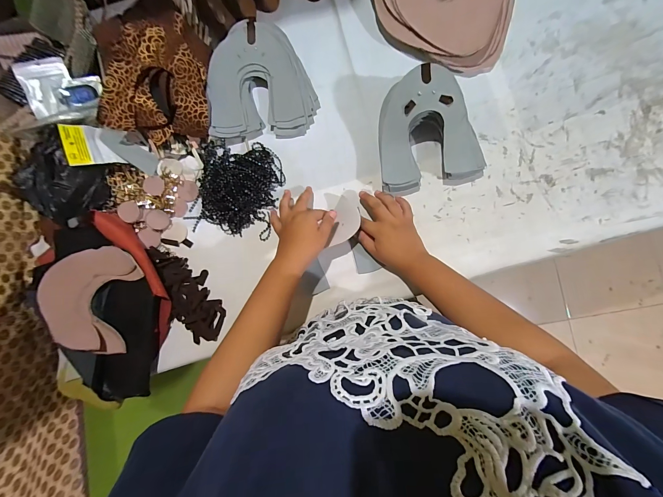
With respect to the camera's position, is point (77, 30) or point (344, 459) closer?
point (344, 459)

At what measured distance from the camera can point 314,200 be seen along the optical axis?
1.621ft

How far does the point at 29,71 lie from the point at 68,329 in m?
0.419

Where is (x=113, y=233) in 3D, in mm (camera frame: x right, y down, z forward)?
(-345, -24, 448)

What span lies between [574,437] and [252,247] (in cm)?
44.2

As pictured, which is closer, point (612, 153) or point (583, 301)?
point (612, 153)

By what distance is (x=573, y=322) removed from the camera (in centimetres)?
119.0

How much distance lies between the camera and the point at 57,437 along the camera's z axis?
0.528 meters

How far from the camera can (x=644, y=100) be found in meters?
0.476

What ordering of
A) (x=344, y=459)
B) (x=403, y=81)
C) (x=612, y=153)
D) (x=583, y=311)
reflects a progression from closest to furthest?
(x=344, y=459) < (x=403, y=81) < (x=612, y=153) < (x=583, y=311)

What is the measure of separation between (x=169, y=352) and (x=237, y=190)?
30.1 cm

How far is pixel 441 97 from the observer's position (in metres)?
0.424

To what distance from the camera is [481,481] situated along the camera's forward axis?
13.5cm

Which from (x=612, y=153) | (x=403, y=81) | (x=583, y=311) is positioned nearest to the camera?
(x=403, y=81)

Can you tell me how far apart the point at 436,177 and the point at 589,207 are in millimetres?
251

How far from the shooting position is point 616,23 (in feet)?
1.605

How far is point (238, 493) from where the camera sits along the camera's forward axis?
141 mm

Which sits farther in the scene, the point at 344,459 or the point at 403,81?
the point at 403,81

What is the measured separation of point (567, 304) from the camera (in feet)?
3.926

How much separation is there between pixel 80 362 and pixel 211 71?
0.521 metres

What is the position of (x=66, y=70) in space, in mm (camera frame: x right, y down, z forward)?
(-449, -302, 480)

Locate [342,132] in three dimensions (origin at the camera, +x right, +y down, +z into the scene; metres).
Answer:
(0.020, -0.205, 0.503)

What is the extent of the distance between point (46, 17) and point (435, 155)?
0.685 m
